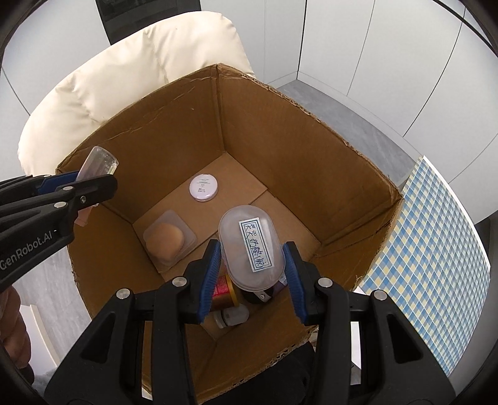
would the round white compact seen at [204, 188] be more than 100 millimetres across No.
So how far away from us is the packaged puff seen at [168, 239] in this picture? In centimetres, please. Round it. 29
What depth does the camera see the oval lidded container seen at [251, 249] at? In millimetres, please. 108
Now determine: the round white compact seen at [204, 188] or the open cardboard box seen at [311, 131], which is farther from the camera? round white compact
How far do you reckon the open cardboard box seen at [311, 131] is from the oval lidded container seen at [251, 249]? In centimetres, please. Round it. 15
